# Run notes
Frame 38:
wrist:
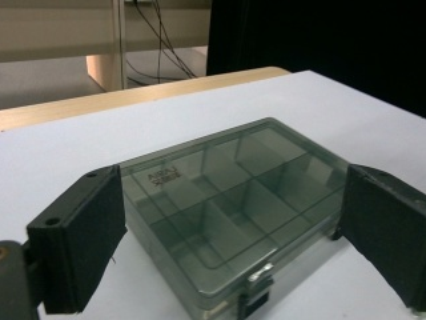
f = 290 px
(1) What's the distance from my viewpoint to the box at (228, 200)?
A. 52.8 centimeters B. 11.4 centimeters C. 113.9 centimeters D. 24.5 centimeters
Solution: D.
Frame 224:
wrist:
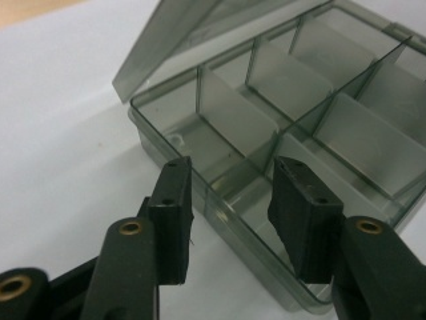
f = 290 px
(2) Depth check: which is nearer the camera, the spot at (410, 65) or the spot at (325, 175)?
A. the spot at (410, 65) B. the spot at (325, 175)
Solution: B.
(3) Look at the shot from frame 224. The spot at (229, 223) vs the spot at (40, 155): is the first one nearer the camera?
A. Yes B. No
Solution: A.
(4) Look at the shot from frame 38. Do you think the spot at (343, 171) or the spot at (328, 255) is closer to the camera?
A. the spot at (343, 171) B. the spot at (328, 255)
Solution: B.
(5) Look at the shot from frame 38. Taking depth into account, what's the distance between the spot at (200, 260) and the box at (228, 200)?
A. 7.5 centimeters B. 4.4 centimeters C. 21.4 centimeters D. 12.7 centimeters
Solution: A.
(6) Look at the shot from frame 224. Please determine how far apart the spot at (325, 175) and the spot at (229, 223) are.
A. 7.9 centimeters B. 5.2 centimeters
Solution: B.
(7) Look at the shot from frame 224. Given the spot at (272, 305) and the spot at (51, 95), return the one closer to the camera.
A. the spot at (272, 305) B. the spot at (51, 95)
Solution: A.
